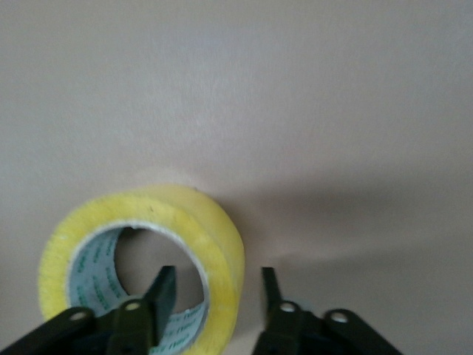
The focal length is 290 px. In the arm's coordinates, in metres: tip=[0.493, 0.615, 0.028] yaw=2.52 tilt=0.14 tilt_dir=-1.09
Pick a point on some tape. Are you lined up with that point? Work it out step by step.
Tape: pixel (77, 274)
Spot straight below the gripper: (219, 282)
Error right in the image ≈ -0.081 m
Error up in the image ≈ 0.005 m
Image right, in the arm's axes = (cos(yaw), sin(yaw)) = (cos(2.52), sin(2.52)) = (-0.813, 0.582)
Image up, in the arm's axes = (-sin(yaw), cos(yaw)) = (-0.582, -0.813)
Move = error right × image right + error up × image up = -0.081 × (-0.813, 0.582) + 0.005 × (-0.582, -0.813) = (0.063, -0.051) m
Goal = tip + move = (0.493, 0.615) + (0.063, -0.051) = (0.556, 0.564) m
Length of the move = √(0.063² + (-0.051)²) = 0.081 m
Lined up (within 0.02 m)? 0.081 ≥ 0.02, so no
